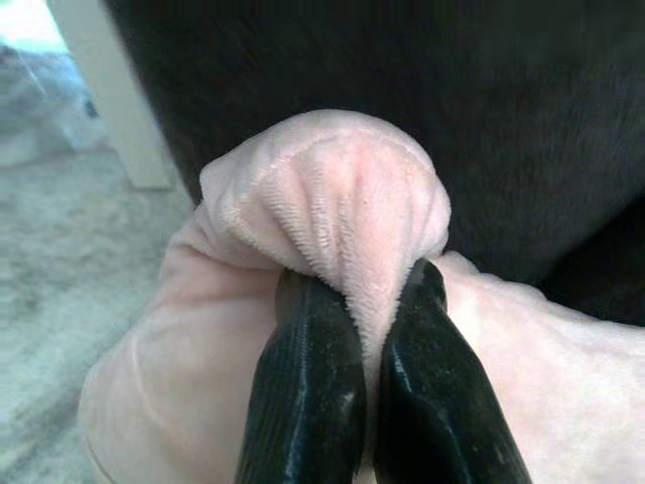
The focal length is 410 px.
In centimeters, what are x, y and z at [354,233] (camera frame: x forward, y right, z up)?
(6.9, 0.5, 0.1)

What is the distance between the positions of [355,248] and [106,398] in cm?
10.0

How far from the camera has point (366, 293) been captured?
0.07 m

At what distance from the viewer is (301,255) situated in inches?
2.88

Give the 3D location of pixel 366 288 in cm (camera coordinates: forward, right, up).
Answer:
(6.6, 0.7, -0.8)

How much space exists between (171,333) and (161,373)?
0.01 meters

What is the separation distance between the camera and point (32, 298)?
1.501 feet

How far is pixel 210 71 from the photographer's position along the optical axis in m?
0.13

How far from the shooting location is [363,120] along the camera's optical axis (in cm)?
8.4

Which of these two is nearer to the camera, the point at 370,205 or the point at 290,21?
the point at 370,205

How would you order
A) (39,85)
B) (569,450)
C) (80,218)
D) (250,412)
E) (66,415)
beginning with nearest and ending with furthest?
(250,412)
(569,450)
(66,415)
(80,218)
(39,85)

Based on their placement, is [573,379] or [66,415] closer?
[573,379]

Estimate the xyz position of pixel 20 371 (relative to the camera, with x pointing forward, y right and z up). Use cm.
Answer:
(41.8, -31.4, -13.7)

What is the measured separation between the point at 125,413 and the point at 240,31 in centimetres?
11.2

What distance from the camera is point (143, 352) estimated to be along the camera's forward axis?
0.12 meters

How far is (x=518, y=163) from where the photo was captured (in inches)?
5.69

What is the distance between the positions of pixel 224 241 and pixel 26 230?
0.53m

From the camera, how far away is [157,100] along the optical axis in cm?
14.8

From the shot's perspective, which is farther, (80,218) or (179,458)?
(80,218)

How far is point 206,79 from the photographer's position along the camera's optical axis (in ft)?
0.43

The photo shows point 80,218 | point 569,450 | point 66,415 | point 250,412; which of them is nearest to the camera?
point 250,412

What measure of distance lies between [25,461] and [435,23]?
48.9cm
